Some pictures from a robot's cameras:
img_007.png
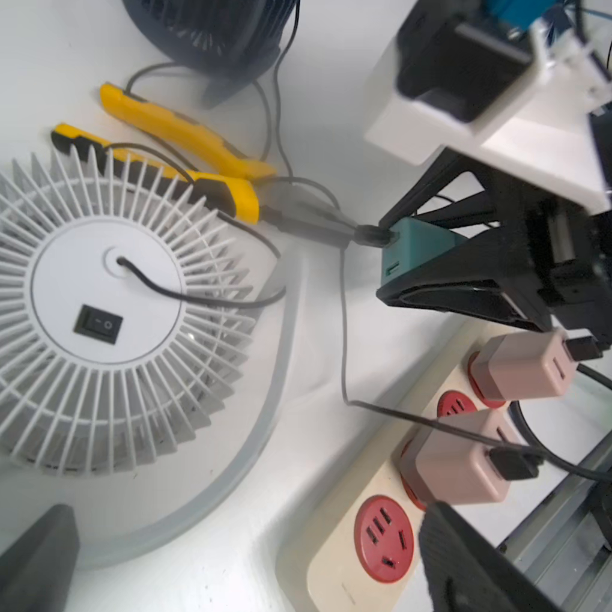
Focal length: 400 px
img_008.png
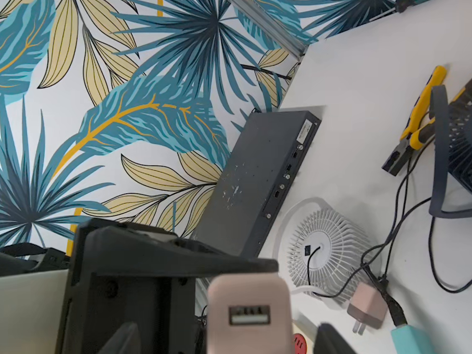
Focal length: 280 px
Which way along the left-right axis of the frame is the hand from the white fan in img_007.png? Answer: right
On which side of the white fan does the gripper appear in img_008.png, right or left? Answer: left
